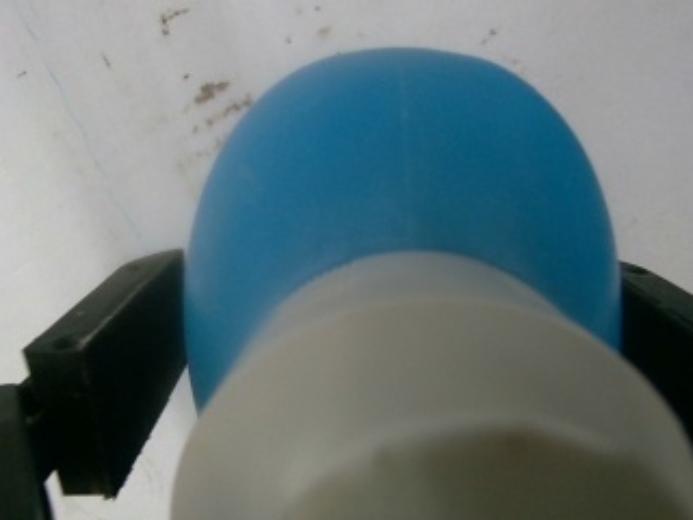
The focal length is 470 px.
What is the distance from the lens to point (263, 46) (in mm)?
194

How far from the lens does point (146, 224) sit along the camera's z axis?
21.3 cm

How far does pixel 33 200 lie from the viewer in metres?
0.21

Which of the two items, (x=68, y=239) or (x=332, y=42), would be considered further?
(x=68, y=239)

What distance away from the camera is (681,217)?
0.20 m

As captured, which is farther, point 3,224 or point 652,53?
point 3,224

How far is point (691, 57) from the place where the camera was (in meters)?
0.19

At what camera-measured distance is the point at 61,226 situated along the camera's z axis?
21.5cm

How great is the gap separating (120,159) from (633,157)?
0.730ft

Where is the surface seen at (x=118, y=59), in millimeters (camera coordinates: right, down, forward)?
(-98, -86, 197)

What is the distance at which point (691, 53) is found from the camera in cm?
19.0

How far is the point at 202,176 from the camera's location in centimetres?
20.8

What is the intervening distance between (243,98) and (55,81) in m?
0.08

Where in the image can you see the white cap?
(436,412)

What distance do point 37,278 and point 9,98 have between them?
0.08m

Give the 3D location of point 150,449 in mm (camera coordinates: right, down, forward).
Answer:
(-103, 100, 242)

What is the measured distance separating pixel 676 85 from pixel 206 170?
7.82 inches
